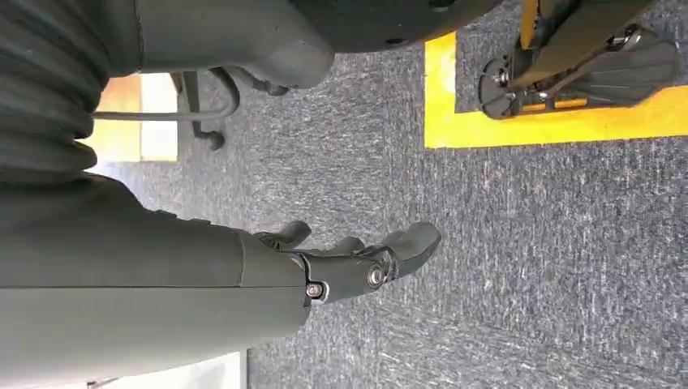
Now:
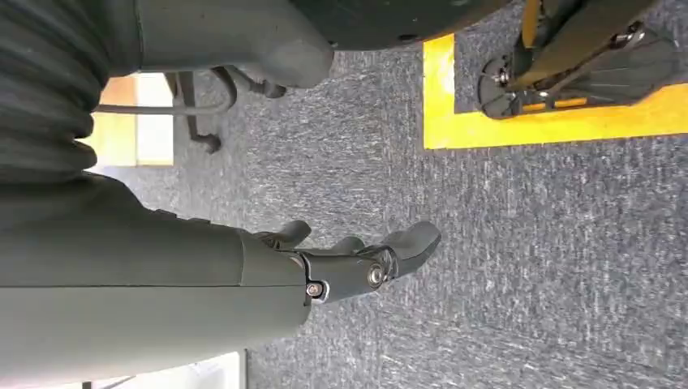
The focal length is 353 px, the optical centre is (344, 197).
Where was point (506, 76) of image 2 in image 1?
[506, 76]
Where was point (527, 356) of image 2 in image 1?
[524, 355]
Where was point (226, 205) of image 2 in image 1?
[229, 201]
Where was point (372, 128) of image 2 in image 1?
[374, 127]
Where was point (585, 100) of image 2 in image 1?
[585, 101]
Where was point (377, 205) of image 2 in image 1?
[378, 203]
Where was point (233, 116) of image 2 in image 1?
[236, 113]
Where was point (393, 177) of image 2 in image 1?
[393, 176]
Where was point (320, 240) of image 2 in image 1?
[320, 237]
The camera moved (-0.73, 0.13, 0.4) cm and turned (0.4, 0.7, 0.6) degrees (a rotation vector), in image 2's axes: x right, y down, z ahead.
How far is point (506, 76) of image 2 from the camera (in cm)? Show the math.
Same point in image 1: (506, 76)
Lens distortion: small
Without the rotation = (506, 76) rotated by (-0.4, -0.7, -0.6) degrees = (499, 78)
Parallax in x = 499 - 506 = -7 px, too small to triangulate
Depth ≈ 48.3 cm
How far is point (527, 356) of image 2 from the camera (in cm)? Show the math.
Same point in image 1: (524, 355)
Lens distortion: small
Without the rotation = (524, 355) rotated by (-0.4, -0.7, -0.6) degrees = (521, 355)
Parallax in x = 521 - 527 = -6 px, too small to triangulate
Depth ≈ 55.7 cm
